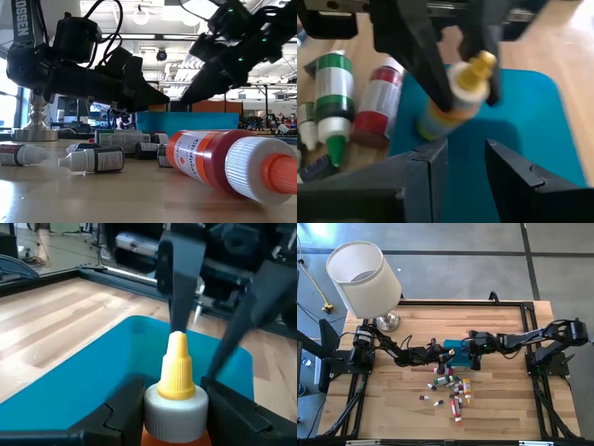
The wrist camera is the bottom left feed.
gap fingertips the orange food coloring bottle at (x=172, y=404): 2.3 centimeters
